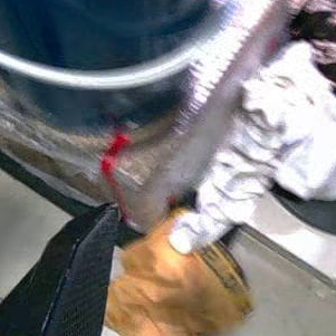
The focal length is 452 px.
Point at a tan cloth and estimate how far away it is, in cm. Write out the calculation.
Pixel: (174, 296)
Edges: (117, 332), (228, 251)
Apparent size = sqrt((228 - 117)^2 + (332 - 251)^2) = 137 px
True size ≈ 19.6 cm
Depth = focal length * true size / apparent size = 452 * 19.6 / 137 = 64.7 cm
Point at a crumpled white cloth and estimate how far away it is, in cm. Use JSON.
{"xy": [290, 145], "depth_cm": 62.0}
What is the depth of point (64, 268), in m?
0.080
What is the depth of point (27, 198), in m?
0.723
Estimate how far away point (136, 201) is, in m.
0.507
